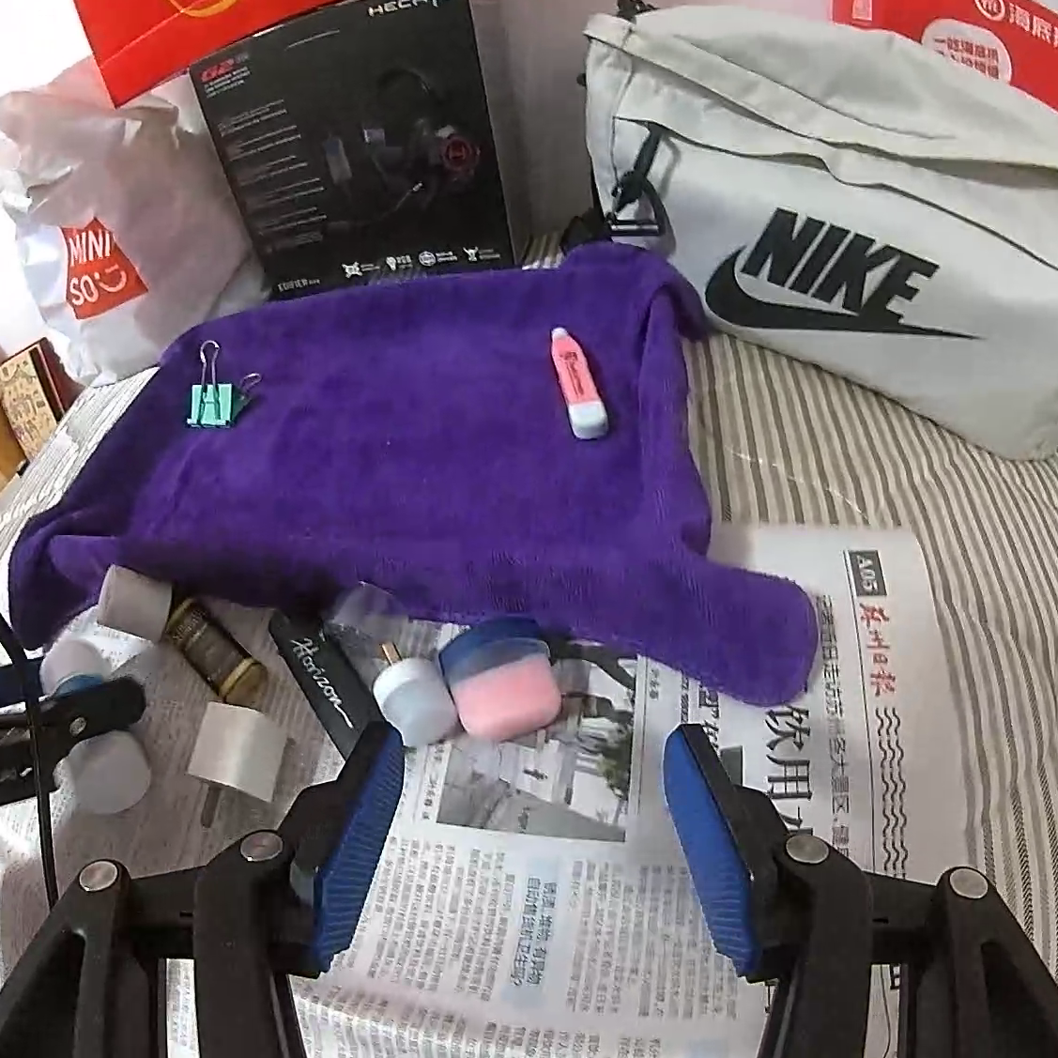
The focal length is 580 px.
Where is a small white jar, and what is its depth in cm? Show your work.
Pixel: (415, 695)
Edges: (397, 662), (434, 744)
Apparent size = √((434 − 397)² + (744 − 662)²) = 90 px
Real size ≈ 3.0 cm
Distance = focal length × real size / apparent size = 580 × 3.0 / 90 = 19.3 cm
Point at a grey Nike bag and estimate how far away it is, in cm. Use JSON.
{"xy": [897, 260], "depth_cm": 18.9}
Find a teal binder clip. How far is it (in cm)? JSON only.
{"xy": [211, 406], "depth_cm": 30.8}
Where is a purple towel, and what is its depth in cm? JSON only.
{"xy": [409, 474], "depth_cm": 25.8}
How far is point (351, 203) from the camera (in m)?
0.337
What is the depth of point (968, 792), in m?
0.147
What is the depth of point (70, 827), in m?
0.177
